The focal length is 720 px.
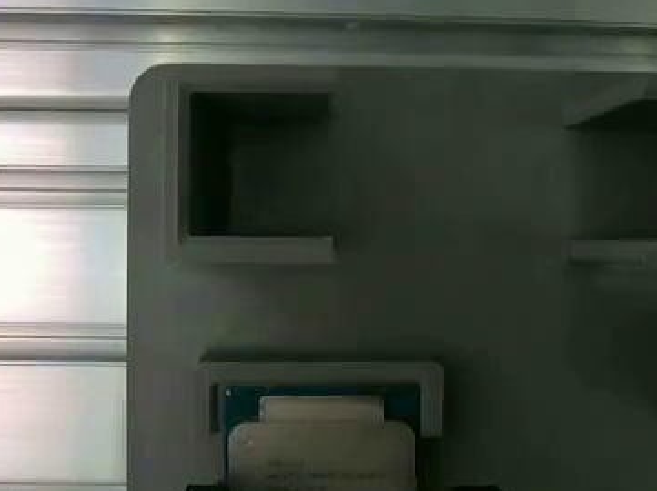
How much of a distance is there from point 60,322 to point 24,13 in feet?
0.256

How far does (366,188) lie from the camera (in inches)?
6.94

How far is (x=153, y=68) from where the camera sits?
17.3 centimetres

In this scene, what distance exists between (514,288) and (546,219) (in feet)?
0.062

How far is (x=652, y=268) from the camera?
0.182 meters

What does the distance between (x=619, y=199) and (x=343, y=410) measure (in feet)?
0.282

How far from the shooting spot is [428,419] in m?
0.167

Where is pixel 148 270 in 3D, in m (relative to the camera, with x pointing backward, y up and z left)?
(-0.173, -0.006, 0.044)

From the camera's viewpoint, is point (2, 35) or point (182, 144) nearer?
point (182, 144)

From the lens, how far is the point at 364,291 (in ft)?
0.580

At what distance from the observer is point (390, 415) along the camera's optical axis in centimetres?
16.6

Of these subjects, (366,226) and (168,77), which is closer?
(168,77)

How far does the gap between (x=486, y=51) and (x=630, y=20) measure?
0.125 feet

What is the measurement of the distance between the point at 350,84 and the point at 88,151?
0.067 meters

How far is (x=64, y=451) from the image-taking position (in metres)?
0.179

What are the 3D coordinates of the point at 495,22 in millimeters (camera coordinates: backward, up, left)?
(-184, 57, -43)

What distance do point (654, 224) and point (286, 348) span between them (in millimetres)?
96

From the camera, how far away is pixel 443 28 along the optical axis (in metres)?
0.184

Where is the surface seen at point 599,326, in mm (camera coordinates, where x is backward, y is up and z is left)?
(-182, -20, -67)

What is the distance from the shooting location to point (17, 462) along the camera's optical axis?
0.585ft

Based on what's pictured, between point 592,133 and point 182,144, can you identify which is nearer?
point 182,144
